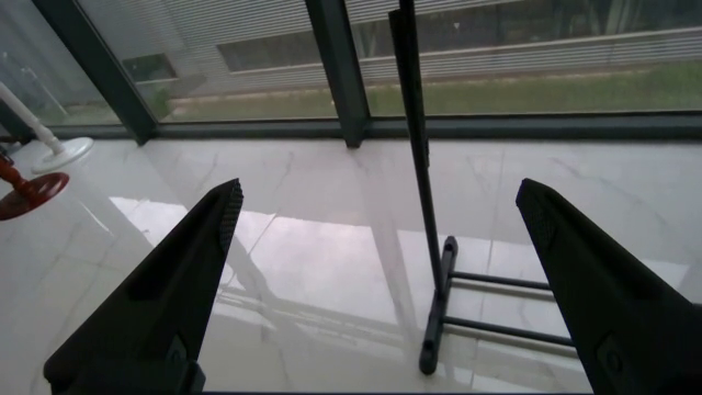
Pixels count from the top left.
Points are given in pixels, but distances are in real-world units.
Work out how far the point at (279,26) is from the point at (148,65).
0.76 metres
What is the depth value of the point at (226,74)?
1.51 metres
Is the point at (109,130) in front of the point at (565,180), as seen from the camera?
no
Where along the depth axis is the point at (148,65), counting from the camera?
1.65 metres
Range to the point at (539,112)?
1.16 metres
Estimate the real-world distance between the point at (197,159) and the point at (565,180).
1.29 metres
